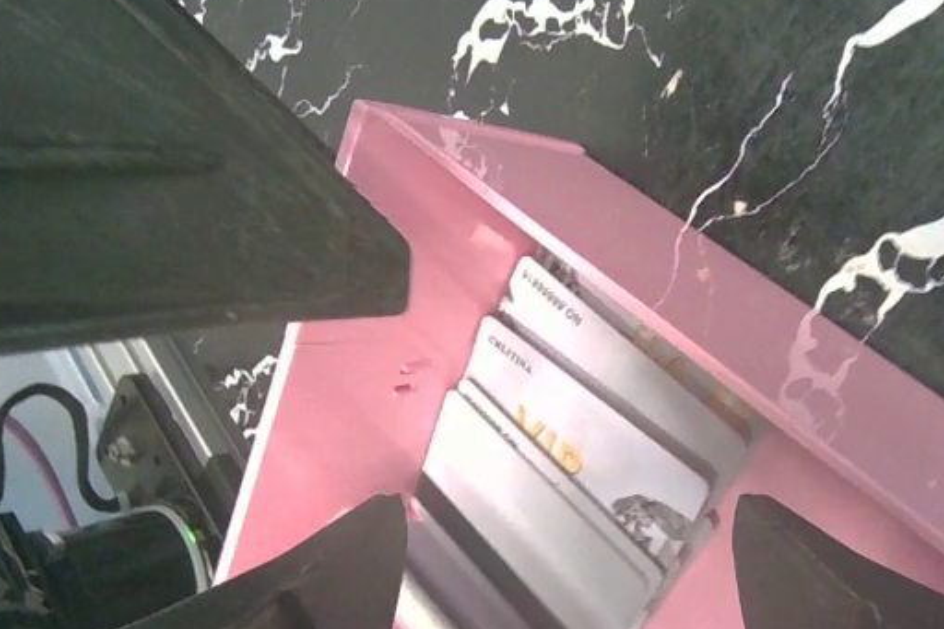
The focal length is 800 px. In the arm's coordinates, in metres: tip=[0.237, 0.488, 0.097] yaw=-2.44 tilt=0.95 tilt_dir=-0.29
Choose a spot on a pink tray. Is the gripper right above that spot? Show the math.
Pink tray: at (873, 456)
Going straight down, the gripper lands at: (703, 452)
Gap right in the picture ~ 0.054 m
Gap up in the picture ~ 0.011 m
Picture right, in the arm's axes = (cos(yaw), sin(yaw)) = (cos(-2.44), sin(-2.44)) = (-0.764, -0.645)
Picture up, in the arm's axes = (-sin(yaw), cos(yaw)) = (0.645, -0.764)
Move = gap right * picture right + gap up * picture up = 0.054 * (-0.764, -0.645) + 0.011 * (0.645, -0.764) = (-0.034, -0.043) m
Goal = tip + move = (0.237, 0.488) + (-0.034, -0.043) = (0.203, 0.445) m
Distance to move = sqrt((-0.034)**2 + (-0.043)**2) = 0.055 m
Lined up (within 0.02 m)? 0.055 >= 0.02, so no
